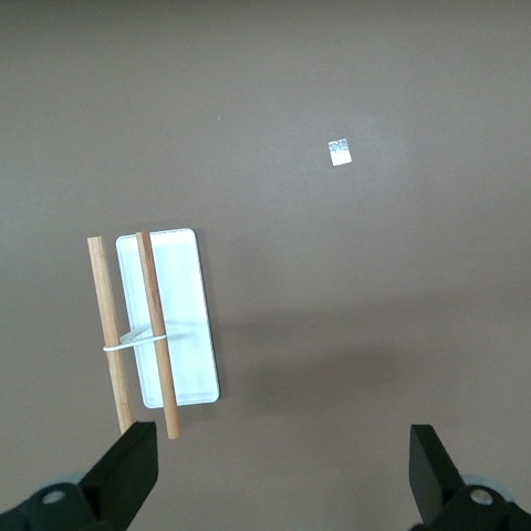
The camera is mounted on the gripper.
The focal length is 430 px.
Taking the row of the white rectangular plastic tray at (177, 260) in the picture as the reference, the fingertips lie below it.
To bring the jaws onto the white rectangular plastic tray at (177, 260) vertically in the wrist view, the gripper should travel 4.0 centimetres up.
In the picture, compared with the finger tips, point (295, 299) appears higher.
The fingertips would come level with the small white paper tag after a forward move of 40.2 centimetres.
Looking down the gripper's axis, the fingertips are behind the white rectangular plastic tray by 40.7 centimetres.
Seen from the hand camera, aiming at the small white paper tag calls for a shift up.
